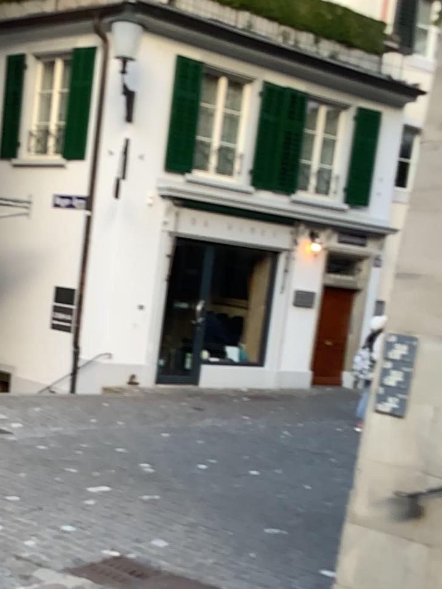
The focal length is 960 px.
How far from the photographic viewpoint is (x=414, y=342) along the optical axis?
4.21 m

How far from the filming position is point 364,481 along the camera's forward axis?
4.24m

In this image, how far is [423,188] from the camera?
4.27m

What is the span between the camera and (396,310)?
4.26 m
